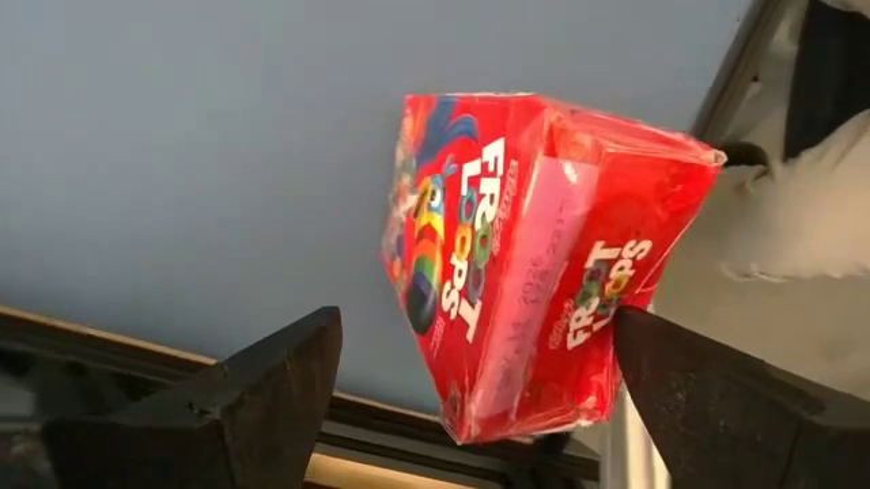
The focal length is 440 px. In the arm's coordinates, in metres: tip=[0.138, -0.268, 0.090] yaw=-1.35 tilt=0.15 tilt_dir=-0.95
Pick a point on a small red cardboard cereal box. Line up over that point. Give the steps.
Small red cardboard cereal box: pixel (536, 258)
Going straight down, the gripper lands at: (479, 325)
Offset right in the image ≈ 0.006 m
Offset up in the image ≈ 0.023 m
Image right, in the arm's axes = (cos(yaw), sin(yaw)) = (cos(-1.35), sin(-1.35)) = (0.219, -0.976)
Image up, in the arm's axes = (-sin(yaw), cos(yaw)) = (0.976, 0.219)
Move = offset right × image right + offset up × image up = 0.006 × (0.219, -0.976) + 0.023 × (0.976, 0.219) = (0.024, -0.001) m
Goal = tip + move = (0.138, -0.268) + (0.024, -0.001) = (0.162, -0.269) m
Distance to move = √(0.024² + (-0.001)²) = 0.024 m
Lined up before the move (within 0.02 m)? 0.024 ≥ 0.02, so no
